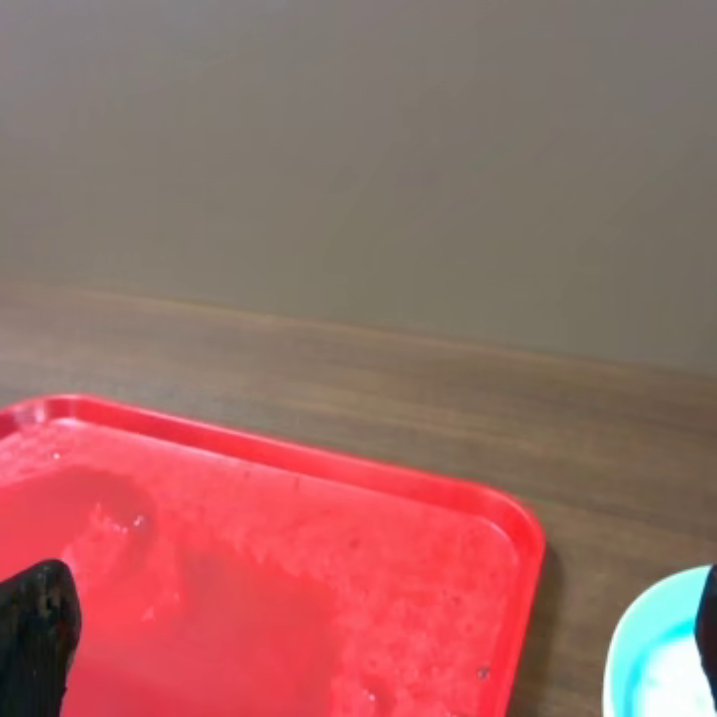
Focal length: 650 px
[request] The red tray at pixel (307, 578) — how far ahead of the fingertips along the approach axis?
A) 196 mm B) 120 mm
[reply] A
[request] Do I correct left or right to get aligned with the red tray?
A) left B) right
[reply] A
